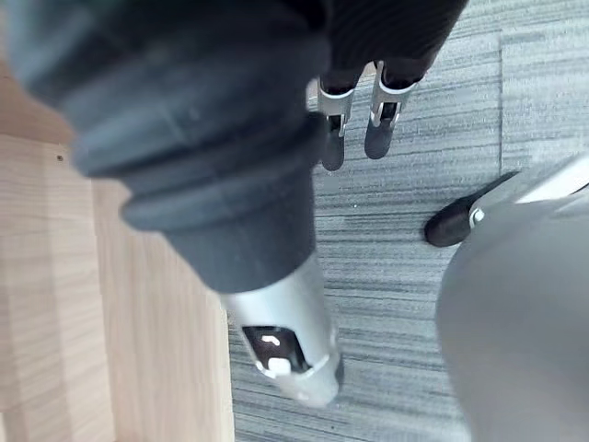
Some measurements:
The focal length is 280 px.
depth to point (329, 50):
0.063 m
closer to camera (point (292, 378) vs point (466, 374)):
Point (292, 378)
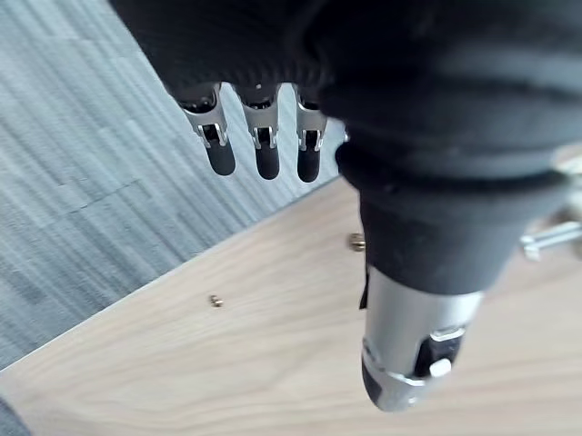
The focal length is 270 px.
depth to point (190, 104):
0.133 m
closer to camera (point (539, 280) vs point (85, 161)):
Point (539, 280)
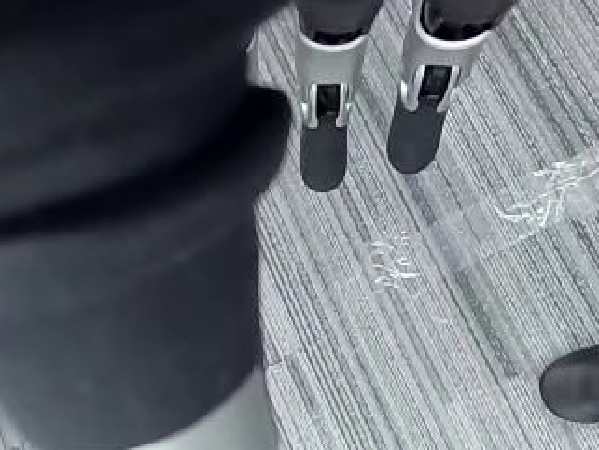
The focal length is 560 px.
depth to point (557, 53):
0.584 m
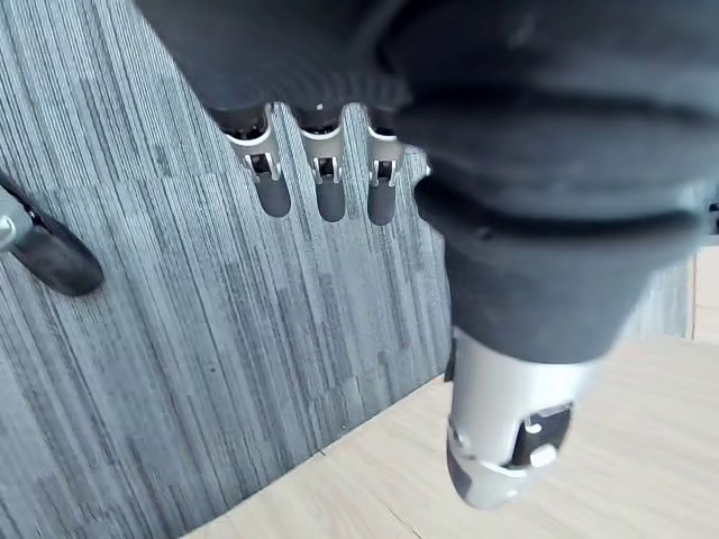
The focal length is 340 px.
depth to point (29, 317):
0.460 m
